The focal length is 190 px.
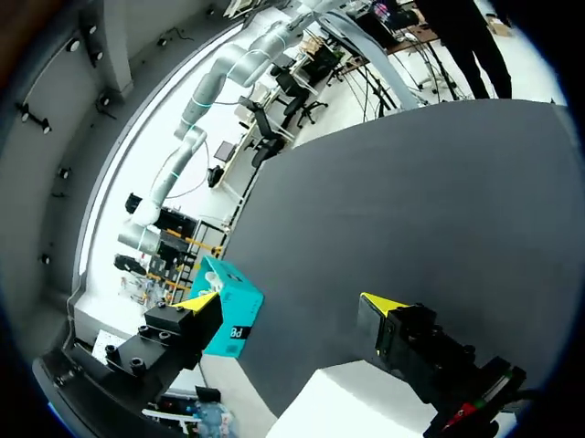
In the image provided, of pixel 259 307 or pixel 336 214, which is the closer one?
pixel 336 214

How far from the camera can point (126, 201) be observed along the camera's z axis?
1.747 meters

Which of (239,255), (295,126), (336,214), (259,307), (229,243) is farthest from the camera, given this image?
(295,126)

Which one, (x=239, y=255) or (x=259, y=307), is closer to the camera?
(x=259, y=307)

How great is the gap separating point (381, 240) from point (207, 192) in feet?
10.515

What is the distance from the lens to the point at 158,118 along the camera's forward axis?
7.983 ft

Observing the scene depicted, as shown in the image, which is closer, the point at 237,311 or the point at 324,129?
the point at 237,311

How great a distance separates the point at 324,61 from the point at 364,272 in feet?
12.716

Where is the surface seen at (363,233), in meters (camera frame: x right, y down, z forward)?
(0.172, 0.022, 0.435)

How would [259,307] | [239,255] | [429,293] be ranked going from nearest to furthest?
1. [429,293]
2. [259,307]
3. [239,255]

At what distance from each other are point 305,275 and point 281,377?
1.006 feet

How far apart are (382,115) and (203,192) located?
2924mm

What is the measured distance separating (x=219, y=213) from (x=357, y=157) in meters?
3.041

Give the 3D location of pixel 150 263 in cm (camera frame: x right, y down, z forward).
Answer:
(-212.7, 59.9, 232.2)

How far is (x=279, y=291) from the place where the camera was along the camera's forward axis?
0.578 m

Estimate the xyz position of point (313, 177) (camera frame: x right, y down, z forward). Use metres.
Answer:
(0.086, -0.172, 0.700)

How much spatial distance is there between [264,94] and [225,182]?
2.216 metres

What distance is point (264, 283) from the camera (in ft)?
2.157

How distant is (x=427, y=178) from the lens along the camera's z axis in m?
0.342

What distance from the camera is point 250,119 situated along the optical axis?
3.248 metres

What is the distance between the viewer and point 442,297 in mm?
235

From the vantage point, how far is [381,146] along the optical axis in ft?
1.610

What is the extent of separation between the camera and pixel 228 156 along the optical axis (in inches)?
120.47
